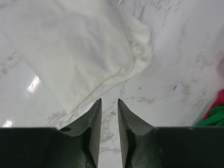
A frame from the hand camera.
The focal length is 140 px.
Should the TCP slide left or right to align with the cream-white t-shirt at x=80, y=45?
Going by the photo, left.
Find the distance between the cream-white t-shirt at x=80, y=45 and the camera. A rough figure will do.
About 0.26 metres.
